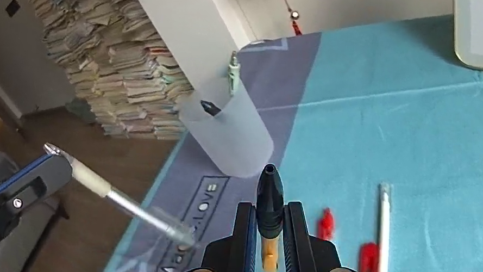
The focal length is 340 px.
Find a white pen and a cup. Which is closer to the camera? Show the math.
White pen: at (385, 227), depth ≈ 26.0 cm
Cup: at (230, 137), depth ≈ 34.1 cm
Comparison: 26.0 < 34.1
Closer: white pen
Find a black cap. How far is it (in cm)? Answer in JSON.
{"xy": [269, 197], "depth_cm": 12.0}
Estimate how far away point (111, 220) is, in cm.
125.2
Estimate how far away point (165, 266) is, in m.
0.32
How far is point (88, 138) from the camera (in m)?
1.88
